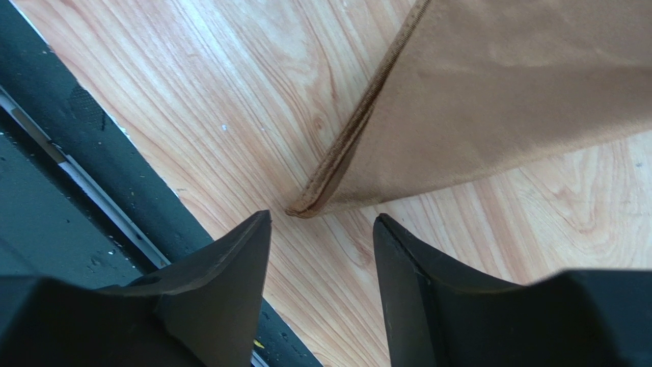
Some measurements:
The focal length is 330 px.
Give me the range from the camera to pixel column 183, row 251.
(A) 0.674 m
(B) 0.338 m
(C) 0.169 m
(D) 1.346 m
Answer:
(C) 0.169 m
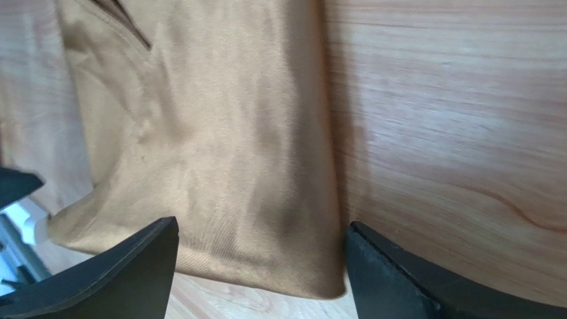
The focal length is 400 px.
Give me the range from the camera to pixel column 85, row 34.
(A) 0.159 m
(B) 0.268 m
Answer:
(B) 0.268 m
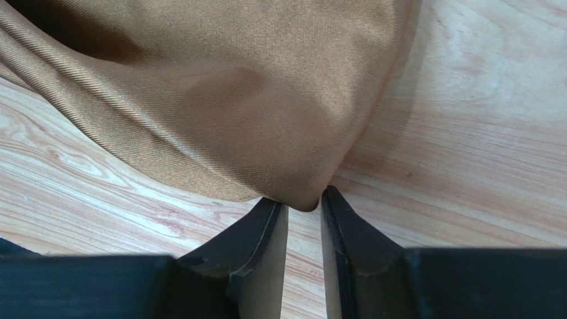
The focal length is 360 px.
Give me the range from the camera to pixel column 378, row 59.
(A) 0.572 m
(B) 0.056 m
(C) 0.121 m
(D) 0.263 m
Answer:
(C) 0.121 m
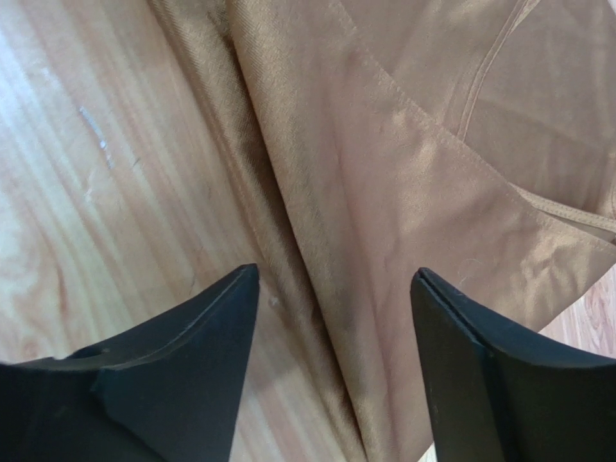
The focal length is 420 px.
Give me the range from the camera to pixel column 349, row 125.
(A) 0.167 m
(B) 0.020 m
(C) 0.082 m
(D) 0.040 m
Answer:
(A) 0.167 m
